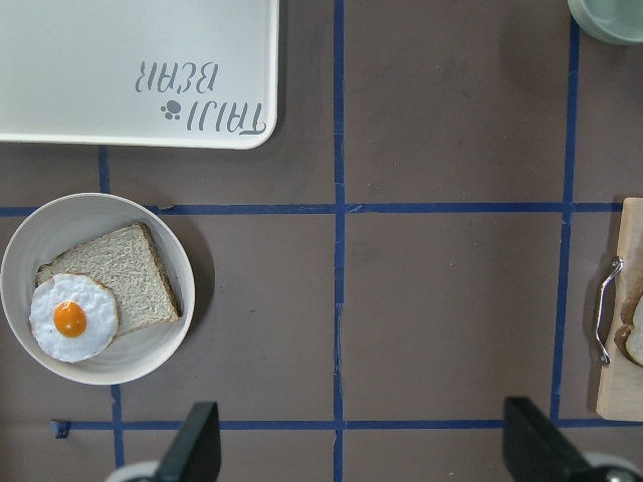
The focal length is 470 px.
Question: To drag the thin metal handle toward the middle of the image, which side of it do you hold, right or left?
(A) left
(B) right
Answer: A

Question: Sliding the fried egg at [74, 313] straight sideways in the image until it meets the thin metal handle, which direction would it travel: left or right?
(A) left
(B) right
Answer: B

Question: If this photo were rotated 360 degrees, which side would the fried egg at [74, 313] be on, right or left?
(A) left
(B) right
Answer: A

